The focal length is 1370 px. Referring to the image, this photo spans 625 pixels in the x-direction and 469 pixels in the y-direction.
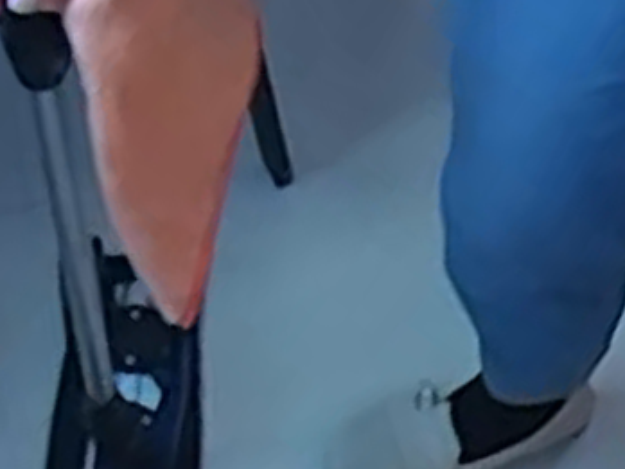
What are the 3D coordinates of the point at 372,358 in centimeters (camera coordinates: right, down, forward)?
(5.7, 11.9, 132.3)

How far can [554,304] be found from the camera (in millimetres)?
967

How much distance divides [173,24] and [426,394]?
25.53 inches

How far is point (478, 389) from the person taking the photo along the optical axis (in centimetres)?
123.6

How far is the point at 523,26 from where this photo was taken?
0.731 metres

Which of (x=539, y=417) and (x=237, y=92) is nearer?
(x=237, y=92)

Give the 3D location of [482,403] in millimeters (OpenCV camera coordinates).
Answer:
(151, 150, 1239)

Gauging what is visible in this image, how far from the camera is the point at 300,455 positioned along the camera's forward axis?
1271 mm

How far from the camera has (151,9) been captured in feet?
2.223

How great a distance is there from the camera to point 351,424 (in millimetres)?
1285

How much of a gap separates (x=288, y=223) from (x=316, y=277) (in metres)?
0.070

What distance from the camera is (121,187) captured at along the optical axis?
2.336 feet

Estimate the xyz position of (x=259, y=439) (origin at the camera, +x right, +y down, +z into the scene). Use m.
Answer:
(-0.050, 0.190, 1.277)

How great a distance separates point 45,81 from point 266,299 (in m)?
0.634

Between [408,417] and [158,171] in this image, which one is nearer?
[158,171]

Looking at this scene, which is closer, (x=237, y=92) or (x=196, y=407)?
(x=237, y=92)

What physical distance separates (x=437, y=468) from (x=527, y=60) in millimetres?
569

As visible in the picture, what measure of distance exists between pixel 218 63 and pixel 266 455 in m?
0.625

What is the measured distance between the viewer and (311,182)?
4.792 ft

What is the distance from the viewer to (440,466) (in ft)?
4.043

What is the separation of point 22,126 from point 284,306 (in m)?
0.406
